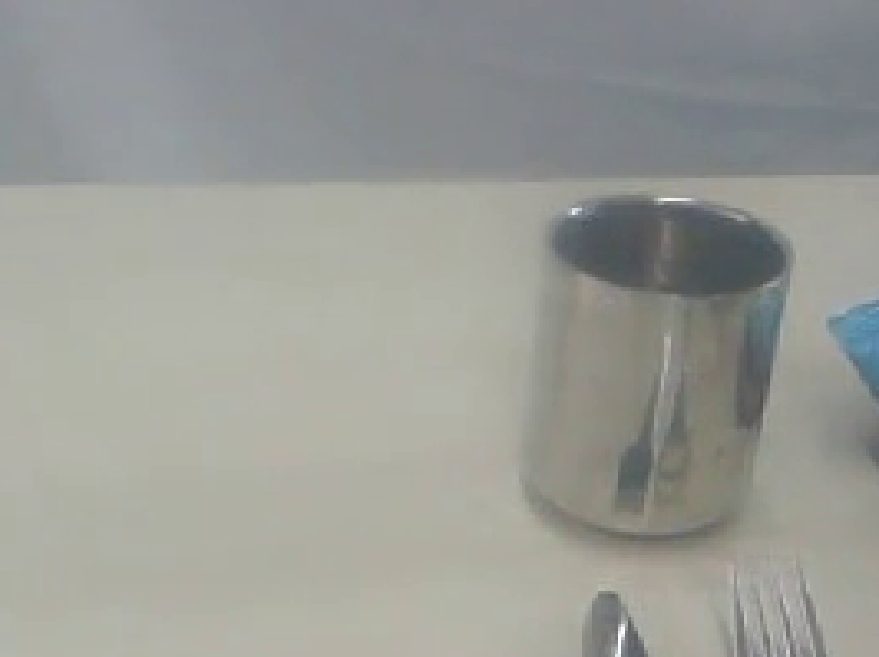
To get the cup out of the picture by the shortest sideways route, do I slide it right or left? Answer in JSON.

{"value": "right"}

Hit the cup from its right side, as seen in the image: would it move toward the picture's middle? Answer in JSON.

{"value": "yes"}

